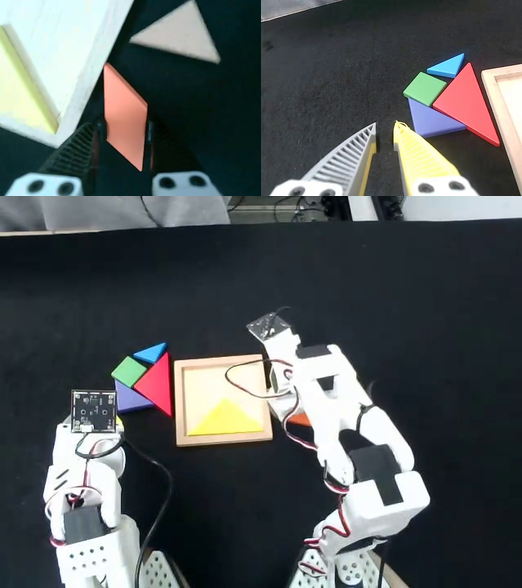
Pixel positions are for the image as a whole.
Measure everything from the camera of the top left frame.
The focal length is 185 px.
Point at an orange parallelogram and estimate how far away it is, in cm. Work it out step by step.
Location: (124, 118)
Edge pixels: (104, 117), (146, 116)
Size in the image = √((146 - 104)² + (117 - 116)²) = 42 px
Actual size ≈ 2.6 cm
Depth = focal length × actual size / size in the image = 185 × 2.6 / 42 = 11.5 cm
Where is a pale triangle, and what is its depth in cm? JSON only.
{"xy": [179, 35], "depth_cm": 10.0}
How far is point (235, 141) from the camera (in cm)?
12.9
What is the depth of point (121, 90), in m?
0.105
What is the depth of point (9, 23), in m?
0.098
